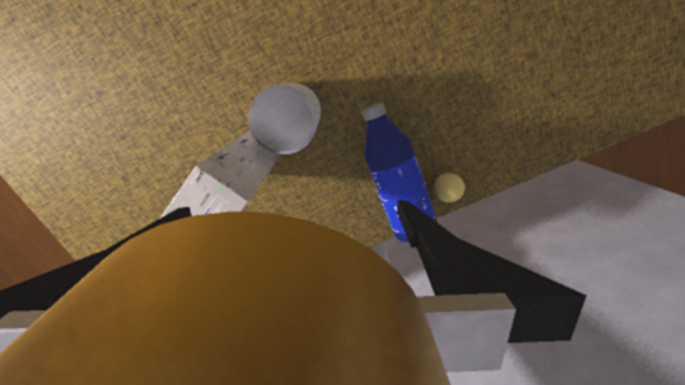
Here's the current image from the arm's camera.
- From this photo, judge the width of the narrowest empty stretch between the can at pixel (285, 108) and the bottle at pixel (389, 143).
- 5.4 cm.
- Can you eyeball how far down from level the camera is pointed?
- 69°.
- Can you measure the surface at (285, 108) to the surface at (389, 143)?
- 14.0 cm.
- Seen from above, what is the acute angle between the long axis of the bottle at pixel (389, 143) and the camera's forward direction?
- 18°.
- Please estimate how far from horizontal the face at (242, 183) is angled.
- 90°.
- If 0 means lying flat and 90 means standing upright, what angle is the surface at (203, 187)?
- 0°.
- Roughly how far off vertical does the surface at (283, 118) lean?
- 90°.
